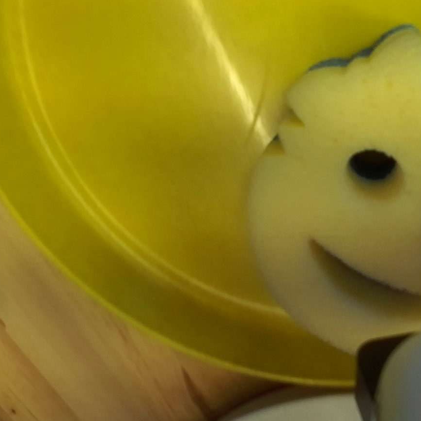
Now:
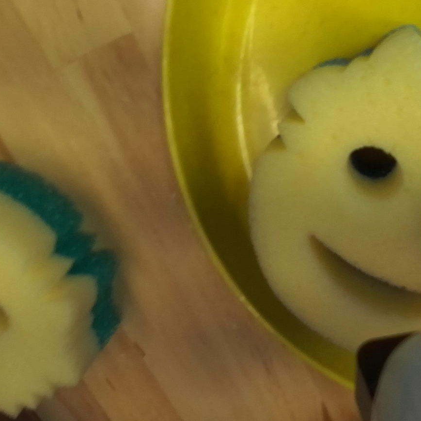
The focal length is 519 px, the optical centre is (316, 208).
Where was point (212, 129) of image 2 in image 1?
[9, 102]
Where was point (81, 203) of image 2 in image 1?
out of view
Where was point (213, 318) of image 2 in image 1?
[62, 288]
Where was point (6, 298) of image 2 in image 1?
out of view
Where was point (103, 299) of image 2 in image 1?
out of view
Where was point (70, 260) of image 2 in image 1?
out of view
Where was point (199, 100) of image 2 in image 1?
out of view
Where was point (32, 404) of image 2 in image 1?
out of view
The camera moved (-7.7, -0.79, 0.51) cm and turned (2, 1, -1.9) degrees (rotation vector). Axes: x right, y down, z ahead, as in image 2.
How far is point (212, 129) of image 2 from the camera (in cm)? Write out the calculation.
Match in image 1: (9, 102)
Lens distortion: small
Corrected for the turn = (9, 102) rotated by (-2, -1, 1.9) degrees = (2, 109)
Disparity in x = 2 - 212 = -210 px
Pixels from centre = 2 - 316 = -314 px
Depth = (focal length · move right - pixels from centre · move ahead) / disparity = (519 · (-7.7) - (-314) · 0.51) / (-210) = (-3996.3 - (-160.14)) / (-210) = -3836.16 / (-210) = 18.3 cm
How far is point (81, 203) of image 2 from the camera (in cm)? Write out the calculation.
Match in image 1: out of view, so can't triangulate
Estimated depth ≈ 21.4 cm
